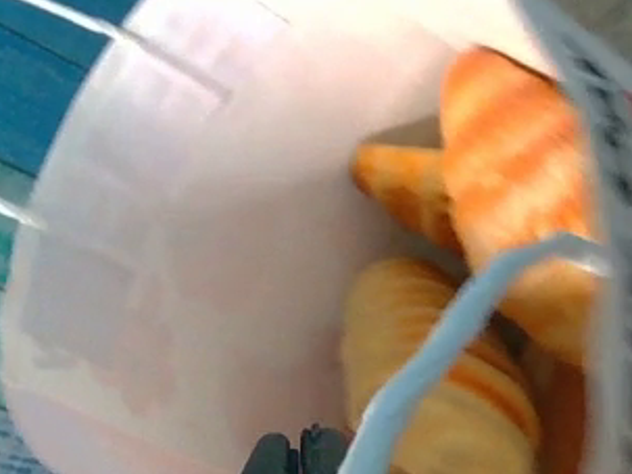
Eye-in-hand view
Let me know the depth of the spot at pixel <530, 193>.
Looks like 25.0 centimeters.

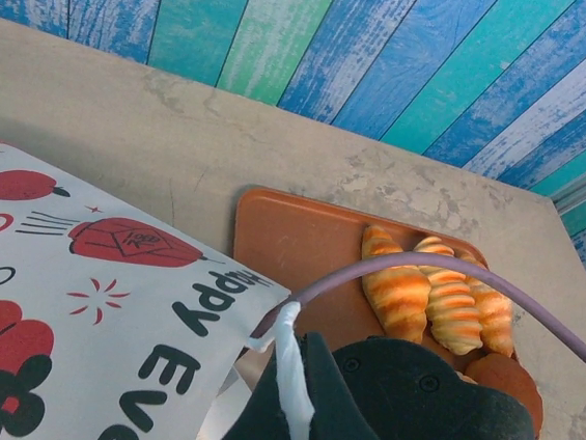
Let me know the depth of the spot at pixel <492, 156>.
Looks like 73.6 centimeters.

